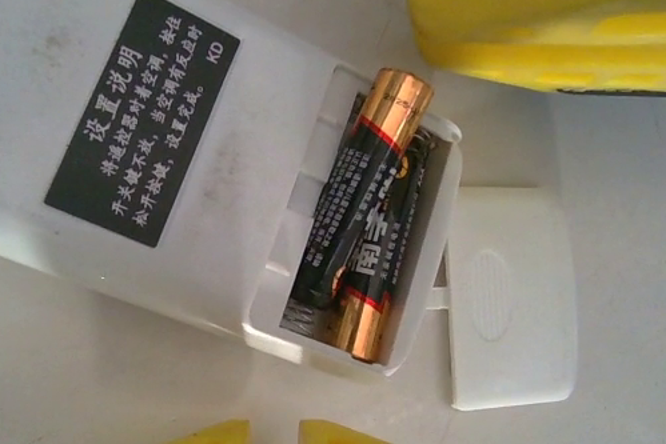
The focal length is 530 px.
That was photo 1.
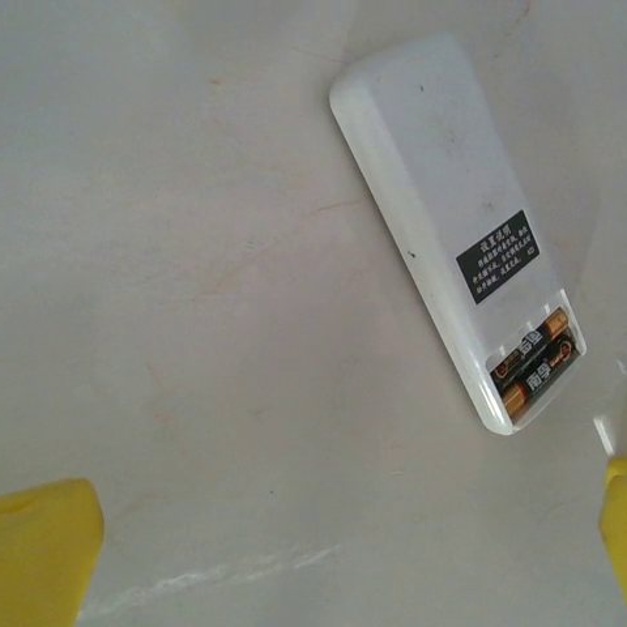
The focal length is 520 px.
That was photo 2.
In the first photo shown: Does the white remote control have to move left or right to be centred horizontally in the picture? Right
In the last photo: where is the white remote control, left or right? Right
